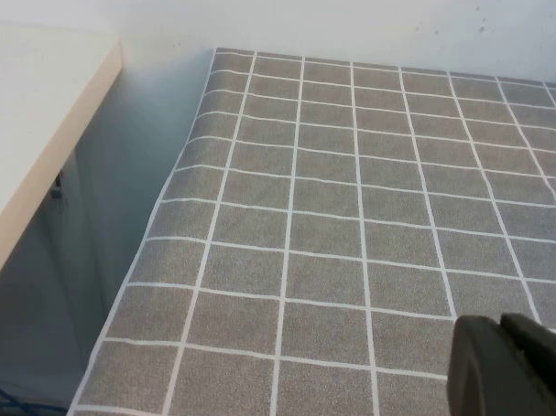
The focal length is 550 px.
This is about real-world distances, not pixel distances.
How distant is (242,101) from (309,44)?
0.409 ft

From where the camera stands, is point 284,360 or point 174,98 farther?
point 174,98

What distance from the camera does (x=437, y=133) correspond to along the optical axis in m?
0.495

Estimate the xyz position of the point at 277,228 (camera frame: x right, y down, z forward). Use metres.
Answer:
(-0.001, 0.014, 0.379)

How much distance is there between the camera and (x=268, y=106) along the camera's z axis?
1.670 ft

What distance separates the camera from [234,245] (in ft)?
1.185

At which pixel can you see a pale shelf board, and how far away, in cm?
[36,126], 44.9 cm

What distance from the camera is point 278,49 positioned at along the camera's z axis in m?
0.594

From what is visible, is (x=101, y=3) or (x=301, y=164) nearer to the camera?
(x=301, y=164)

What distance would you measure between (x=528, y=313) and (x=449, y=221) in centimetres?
8.8

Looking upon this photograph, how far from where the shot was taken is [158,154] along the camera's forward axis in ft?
2.254

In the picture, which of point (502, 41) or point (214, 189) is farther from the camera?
point (502, 41)

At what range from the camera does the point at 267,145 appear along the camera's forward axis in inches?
18.06

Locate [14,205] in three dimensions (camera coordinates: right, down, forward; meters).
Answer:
(-0.181, -0.002, 0.383)

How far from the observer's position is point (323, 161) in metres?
0.447

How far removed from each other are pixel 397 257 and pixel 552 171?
0.186 meters

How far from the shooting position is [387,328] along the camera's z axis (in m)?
0.318

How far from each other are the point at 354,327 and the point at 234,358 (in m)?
0.072
